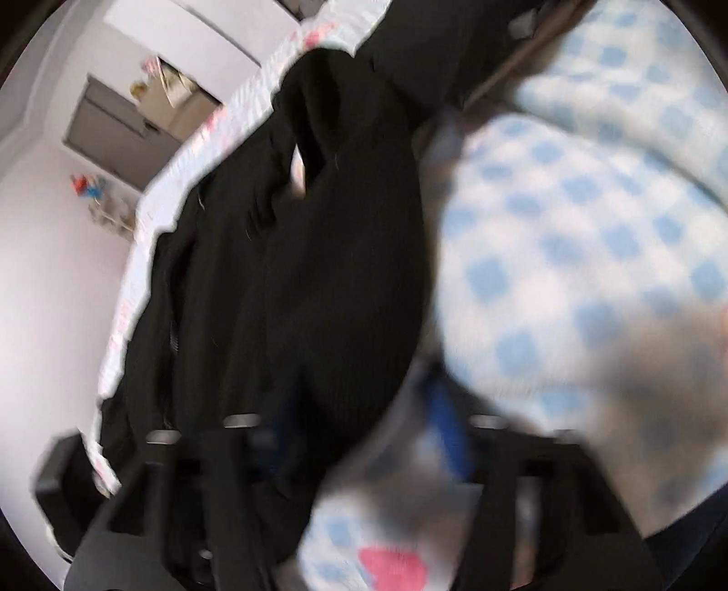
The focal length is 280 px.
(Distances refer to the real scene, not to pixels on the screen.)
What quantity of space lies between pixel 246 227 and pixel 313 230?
0.174 meters

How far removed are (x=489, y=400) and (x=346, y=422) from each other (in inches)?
2.30

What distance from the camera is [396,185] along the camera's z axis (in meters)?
0.131

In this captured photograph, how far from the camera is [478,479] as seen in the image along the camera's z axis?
0.061 metres

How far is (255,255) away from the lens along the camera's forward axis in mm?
247

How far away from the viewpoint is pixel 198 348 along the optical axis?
24.0 centimetres

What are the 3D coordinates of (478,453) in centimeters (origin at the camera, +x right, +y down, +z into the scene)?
(3.2, 4.2, 6.5)

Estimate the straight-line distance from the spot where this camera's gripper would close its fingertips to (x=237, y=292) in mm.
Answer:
176

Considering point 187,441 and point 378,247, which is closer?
point 187,441

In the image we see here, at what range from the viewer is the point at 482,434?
6.7 cm

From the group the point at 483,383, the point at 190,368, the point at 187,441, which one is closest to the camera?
the point at 187,441

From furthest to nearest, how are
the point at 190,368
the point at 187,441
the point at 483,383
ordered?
the point at 190,368, the point at 483,383, the point at 187,441

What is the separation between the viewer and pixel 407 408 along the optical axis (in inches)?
4.47

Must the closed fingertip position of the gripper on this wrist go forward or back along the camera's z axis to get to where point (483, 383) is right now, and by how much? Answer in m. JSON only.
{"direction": "back", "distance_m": 0.030}

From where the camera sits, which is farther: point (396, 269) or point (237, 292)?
point (237, 292)

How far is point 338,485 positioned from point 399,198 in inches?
5.73

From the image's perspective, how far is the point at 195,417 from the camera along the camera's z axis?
0.691ft

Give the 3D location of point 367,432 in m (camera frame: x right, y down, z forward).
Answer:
(0.002, 0.055, 0.110)

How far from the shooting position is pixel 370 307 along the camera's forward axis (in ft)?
0.380

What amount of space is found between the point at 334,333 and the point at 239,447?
0.061 metres

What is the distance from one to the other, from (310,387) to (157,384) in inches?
11.39

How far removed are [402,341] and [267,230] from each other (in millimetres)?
190

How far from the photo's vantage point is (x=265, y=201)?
0.257 metres

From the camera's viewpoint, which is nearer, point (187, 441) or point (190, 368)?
point (187, 441)

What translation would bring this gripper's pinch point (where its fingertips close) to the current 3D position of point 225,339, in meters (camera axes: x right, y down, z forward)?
(-0.127, -0.003, 0.106)

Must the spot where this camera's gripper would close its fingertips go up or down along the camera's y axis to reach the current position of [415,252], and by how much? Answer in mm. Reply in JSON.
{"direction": "up", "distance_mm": 60}

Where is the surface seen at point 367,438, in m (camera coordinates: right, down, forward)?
(0.002, 0.059, 0.113)
